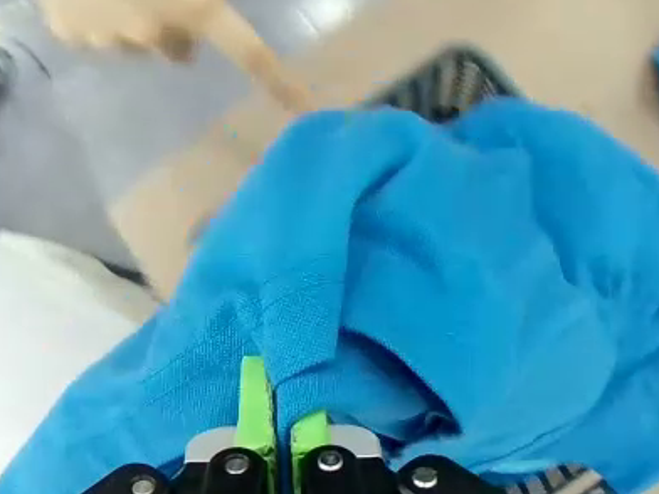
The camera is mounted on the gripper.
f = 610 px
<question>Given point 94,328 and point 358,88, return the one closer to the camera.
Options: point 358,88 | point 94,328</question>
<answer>point 358,88</answer>
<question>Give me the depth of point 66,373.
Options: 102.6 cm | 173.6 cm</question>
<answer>102.6 cm</answer>
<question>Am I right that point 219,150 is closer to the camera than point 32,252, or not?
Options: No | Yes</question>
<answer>Yes</answer>
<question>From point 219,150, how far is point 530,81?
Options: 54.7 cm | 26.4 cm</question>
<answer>26.4 cm</answer>
